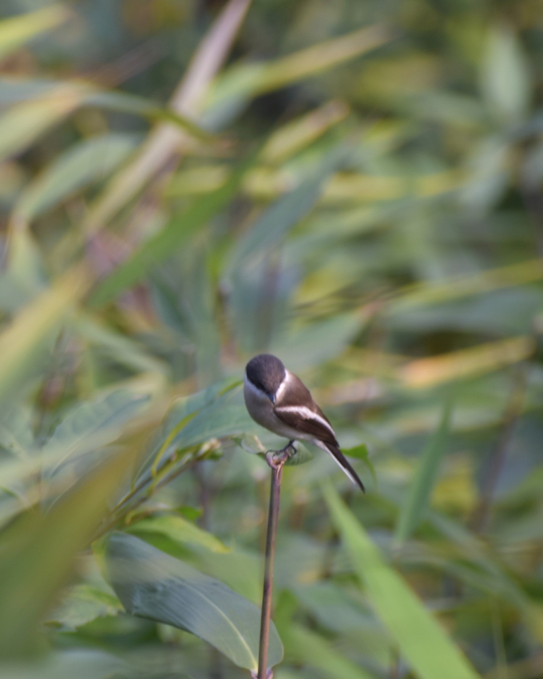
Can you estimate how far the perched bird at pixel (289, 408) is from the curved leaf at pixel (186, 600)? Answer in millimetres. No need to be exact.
The distance is about 164 mm.
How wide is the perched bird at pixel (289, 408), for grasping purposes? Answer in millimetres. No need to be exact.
About 41 mm, judging by the image.
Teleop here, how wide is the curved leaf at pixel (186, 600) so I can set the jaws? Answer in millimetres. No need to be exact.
36 mm
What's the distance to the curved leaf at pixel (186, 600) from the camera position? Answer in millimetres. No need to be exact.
Roughly 686 mm.
